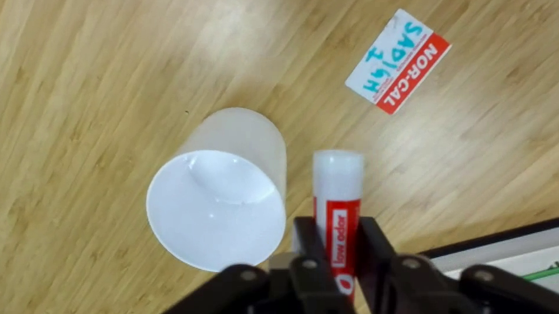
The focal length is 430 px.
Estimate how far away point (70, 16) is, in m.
0.265
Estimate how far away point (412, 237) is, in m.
0.317
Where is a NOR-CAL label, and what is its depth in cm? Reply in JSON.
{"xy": [407, 50], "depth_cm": 25.6}
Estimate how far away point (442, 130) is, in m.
0.276
